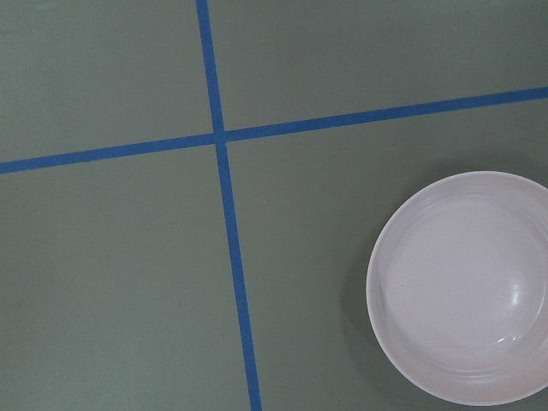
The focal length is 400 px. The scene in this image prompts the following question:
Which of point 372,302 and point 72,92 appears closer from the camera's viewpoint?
point 372,302

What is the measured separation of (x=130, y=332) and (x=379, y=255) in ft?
0.781

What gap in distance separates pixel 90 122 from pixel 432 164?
31.7cm

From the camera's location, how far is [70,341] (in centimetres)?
37.1

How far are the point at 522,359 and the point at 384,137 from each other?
0.233 metres

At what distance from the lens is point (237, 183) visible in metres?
0.367

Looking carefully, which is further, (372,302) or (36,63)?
(36,63)

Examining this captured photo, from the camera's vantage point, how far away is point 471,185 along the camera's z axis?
1.128ft

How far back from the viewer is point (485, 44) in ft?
1.182

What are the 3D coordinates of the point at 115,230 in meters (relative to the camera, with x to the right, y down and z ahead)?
(-0.147, 0.022, 0.369)

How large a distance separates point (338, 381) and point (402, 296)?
0.322 ft

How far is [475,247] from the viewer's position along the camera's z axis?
35.7 centimetres

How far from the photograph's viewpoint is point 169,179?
1.205 feet

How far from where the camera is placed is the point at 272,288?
1.204 ft

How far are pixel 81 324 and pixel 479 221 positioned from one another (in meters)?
0.377

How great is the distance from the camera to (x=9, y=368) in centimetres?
37.2

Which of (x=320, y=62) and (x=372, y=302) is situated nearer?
(x=372, y=302)

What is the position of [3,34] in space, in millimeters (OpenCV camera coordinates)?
(-253, -161, 369)

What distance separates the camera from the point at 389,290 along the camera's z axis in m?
0.359

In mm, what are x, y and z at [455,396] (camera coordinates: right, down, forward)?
(156, 162, 340)

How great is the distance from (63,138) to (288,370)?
299mm
